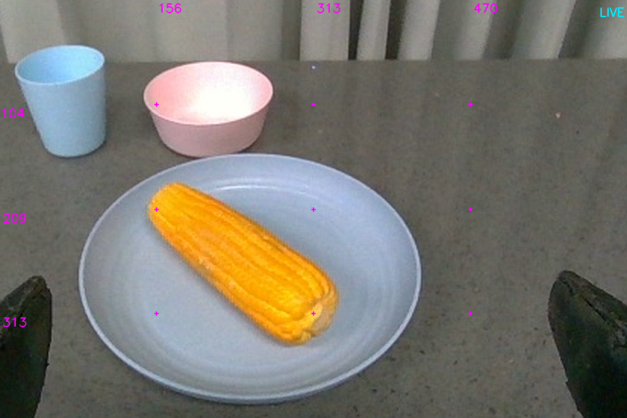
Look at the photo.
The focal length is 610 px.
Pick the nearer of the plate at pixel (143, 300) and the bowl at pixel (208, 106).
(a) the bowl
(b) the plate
b

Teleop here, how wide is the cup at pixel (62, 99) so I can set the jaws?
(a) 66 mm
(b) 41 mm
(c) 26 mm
a

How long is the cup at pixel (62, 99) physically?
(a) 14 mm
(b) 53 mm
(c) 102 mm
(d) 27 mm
c

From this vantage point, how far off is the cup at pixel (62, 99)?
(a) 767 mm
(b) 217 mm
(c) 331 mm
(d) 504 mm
d

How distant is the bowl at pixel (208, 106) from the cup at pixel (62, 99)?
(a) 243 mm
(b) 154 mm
b

